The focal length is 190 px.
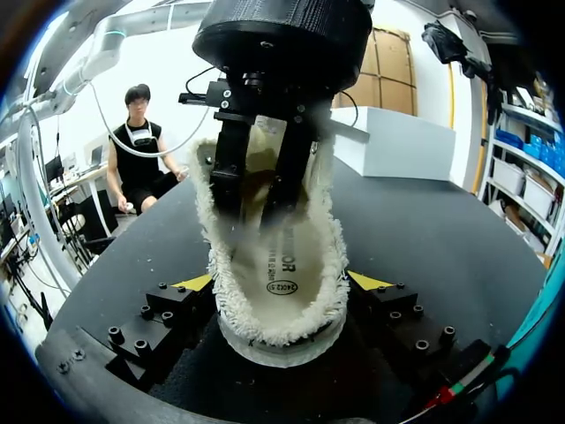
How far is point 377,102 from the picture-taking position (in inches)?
45.45

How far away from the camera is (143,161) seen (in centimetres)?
95.9

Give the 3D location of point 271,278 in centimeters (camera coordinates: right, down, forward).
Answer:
(-0.7, 4.1, 10.6)

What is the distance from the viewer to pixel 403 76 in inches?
40.27

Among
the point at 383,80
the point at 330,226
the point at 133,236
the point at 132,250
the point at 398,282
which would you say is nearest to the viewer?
the point at 330,226

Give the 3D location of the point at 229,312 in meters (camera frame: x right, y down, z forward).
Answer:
(-0.023, 0.044, 0.069)

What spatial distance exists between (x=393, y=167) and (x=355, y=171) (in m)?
0.087

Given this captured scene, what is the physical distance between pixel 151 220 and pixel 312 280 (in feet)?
0.765

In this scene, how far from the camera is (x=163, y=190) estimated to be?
3.759 feet

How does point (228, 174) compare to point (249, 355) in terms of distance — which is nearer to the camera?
point (249, 355)

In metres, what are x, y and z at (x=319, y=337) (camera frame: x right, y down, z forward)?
(0.015, 0.055, 0.065)

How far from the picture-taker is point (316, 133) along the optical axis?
11.2cm

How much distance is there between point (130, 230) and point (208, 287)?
0.198 meters

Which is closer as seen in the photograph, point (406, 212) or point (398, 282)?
point (398, 282)

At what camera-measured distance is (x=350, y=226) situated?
0.196 meters

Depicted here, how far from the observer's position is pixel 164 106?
127.4cm

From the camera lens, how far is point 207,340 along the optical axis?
0.086 metres

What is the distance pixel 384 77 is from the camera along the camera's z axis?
41.34 inches

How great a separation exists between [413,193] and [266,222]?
280mm

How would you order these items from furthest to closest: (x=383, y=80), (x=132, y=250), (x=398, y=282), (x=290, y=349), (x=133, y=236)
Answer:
(x=383, y=80) > (x=133, y=236) > (x=132, y=250) > (x=398, y=282) > (x=290, y=349)

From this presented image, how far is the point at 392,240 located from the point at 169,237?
24.0cm

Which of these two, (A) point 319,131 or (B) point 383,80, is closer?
(A) point 319,131

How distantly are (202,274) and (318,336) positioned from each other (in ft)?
0.351
